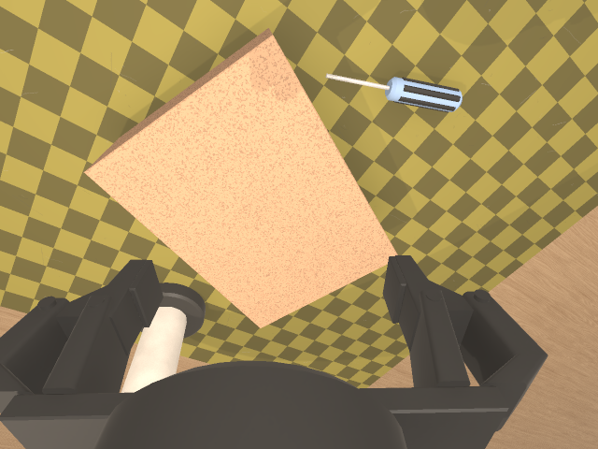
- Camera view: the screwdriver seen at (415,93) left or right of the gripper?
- Right
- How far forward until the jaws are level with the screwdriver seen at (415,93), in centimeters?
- Roughly 21.1 cm
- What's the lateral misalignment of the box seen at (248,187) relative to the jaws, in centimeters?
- Left 2.9 cm
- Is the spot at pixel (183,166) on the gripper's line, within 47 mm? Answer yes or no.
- No
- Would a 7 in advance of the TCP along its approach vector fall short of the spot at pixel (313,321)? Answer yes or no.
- Yes
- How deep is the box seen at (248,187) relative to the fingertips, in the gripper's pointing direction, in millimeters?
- Roughly 142 mm
